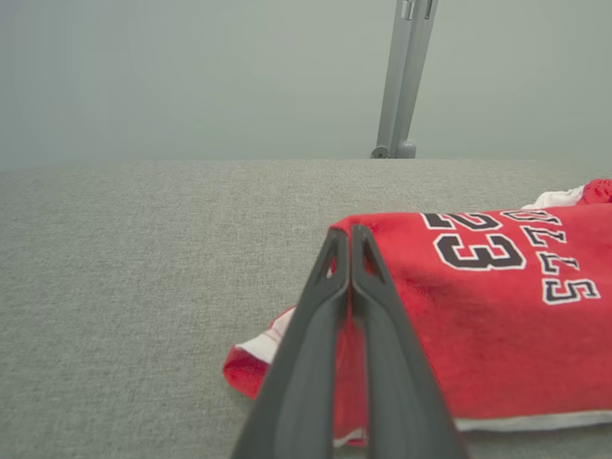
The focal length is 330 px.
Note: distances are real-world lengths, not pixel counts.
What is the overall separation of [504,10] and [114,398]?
2.308 ft

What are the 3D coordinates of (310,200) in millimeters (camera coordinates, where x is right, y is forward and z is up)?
(4, 266, 24)

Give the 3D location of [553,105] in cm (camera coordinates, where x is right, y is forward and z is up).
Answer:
(50.8, 60.3, 25.6)

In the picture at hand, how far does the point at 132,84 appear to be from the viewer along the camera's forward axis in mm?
539

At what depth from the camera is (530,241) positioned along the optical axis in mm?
112

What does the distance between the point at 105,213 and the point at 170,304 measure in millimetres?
114

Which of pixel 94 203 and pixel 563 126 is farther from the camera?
pixel 563 126

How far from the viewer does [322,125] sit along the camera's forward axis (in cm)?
60.5

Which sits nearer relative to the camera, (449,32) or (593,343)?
(593,343)

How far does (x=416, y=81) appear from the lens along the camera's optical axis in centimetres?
57.2

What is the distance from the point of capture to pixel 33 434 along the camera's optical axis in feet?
0.460

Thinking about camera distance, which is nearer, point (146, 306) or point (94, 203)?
point (146, 306)

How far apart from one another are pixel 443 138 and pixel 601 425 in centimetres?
61.0

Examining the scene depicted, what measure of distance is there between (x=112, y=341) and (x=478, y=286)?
172mm

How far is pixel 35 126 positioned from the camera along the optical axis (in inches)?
22.58

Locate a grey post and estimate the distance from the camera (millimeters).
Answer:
(402, 69), 552 millimeters

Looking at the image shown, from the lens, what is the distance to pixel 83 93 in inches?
21.40

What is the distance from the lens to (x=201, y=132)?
0.600 meters

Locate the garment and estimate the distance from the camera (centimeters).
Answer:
(531, 321), 9.7 centimeters
